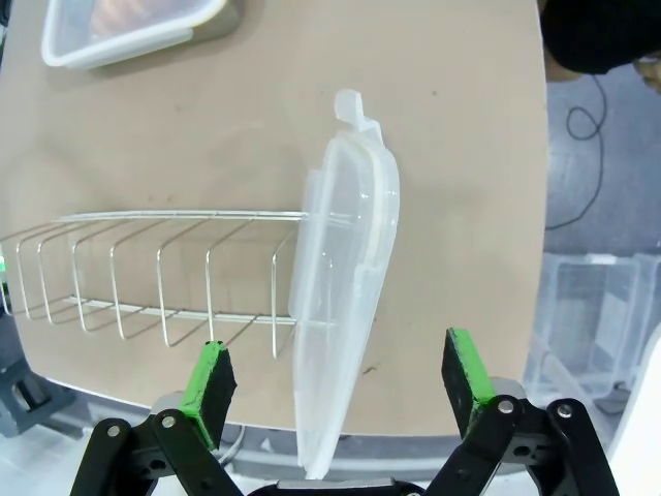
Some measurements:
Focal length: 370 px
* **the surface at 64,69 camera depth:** 11in.
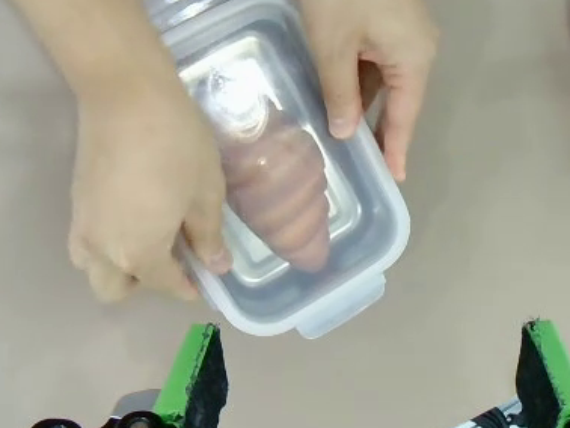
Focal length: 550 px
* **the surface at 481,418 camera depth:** 25in.
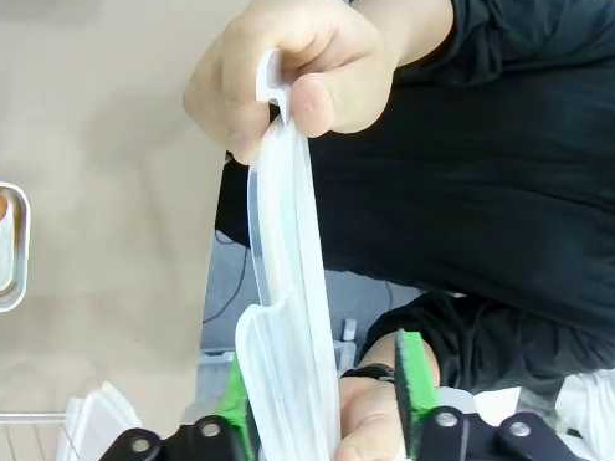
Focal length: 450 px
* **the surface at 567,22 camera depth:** 15in.
